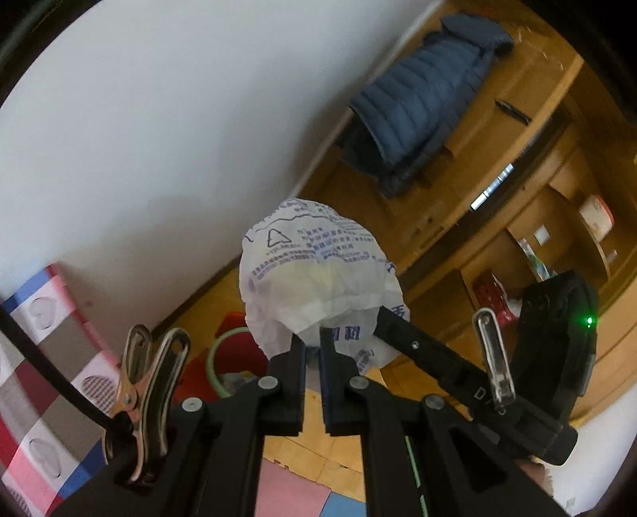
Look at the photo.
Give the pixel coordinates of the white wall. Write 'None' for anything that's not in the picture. 139,139
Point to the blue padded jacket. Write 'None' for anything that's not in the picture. 422,100
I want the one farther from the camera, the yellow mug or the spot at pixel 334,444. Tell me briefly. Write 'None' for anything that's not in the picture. None
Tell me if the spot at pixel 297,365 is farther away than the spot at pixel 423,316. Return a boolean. False
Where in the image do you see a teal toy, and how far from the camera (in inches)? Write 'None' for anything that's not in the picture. None
